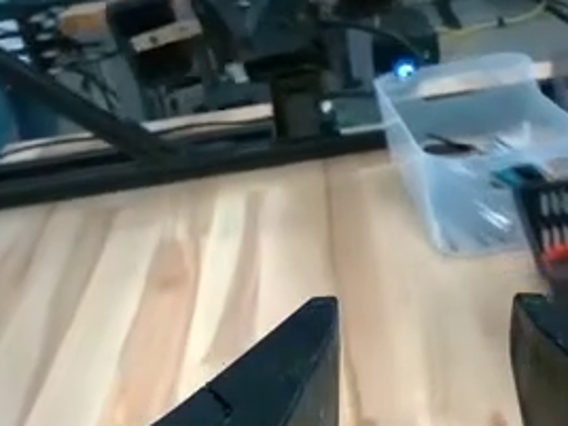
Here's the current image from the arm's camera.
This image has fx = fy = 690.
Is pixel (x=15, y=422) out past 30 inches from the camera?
No
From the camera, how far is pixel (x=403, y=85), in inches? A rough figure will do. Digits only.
23
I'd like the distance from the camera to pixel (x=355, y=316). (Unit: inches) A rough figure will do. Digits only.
17
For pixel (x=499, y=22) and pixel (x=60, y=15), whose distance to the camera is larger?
pixel (x=499, y=22)
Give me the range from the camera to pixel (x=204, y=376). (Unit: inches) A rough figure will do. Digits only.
17
